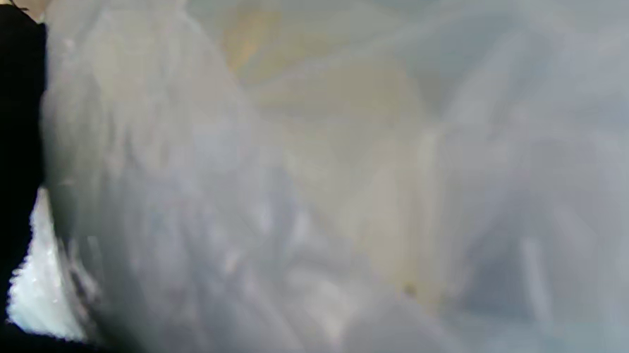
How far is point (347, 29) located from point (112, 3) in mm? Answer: 49 millimetres
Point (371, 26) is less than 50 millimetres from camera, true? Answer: No
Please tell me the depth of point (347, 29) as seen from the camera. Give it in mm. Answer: 85 millimetres
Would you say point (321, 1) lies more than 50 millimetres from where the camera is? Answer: Yes
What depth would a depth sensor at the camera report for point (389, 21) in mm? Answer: 84 millimetres
